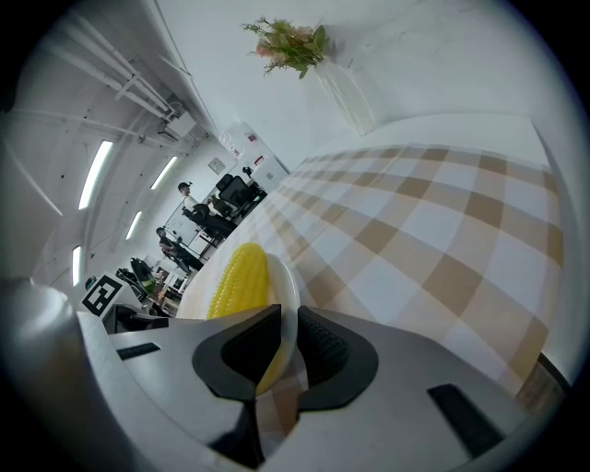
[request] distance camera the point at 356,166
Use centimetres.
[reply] About 20.9 cm.
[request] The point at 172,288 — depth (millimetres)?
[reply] About 2475 mm from the camera.
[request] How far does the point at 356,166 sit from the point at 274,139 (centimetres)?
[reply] About 96.3 cm.
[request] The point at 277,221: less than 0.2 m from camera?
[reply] no
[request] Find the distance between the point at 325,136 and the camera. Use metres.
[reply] It's roughly 0.502 m from the lens.
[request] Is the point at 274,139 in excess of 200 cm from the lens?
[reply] no
